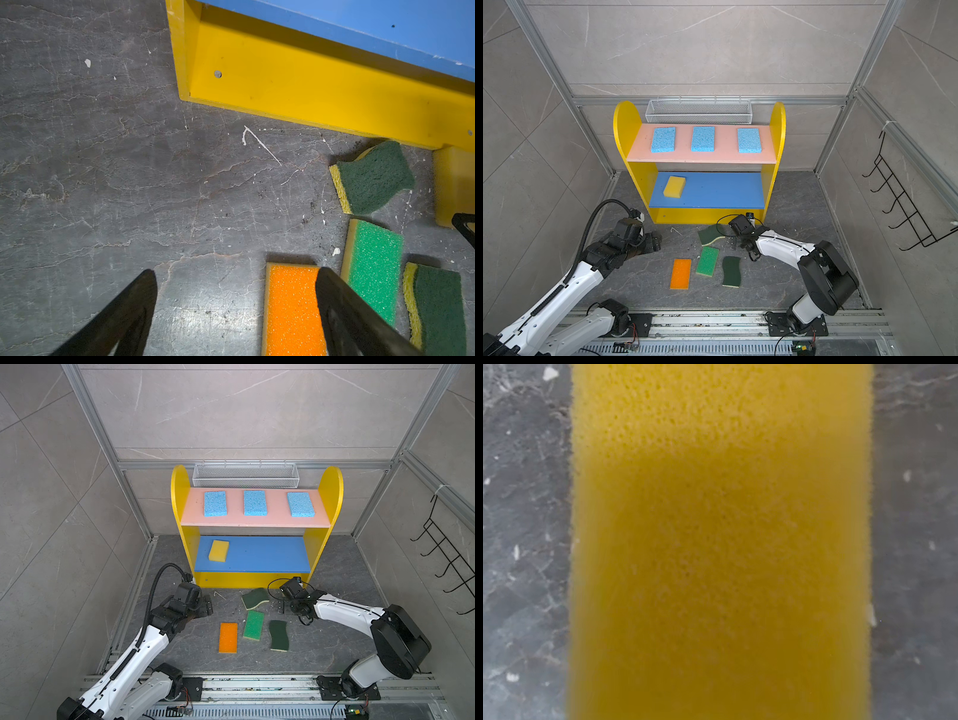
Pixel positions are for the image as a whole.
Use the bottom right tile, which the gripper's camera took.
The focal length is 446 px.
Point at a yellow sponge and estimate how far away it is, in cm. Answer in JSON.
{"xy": [718, 510], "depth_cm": 10.2}
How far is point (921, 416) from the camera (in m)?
0.13
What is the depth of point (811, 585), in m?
0.10
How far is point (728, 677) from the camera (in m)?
0.10
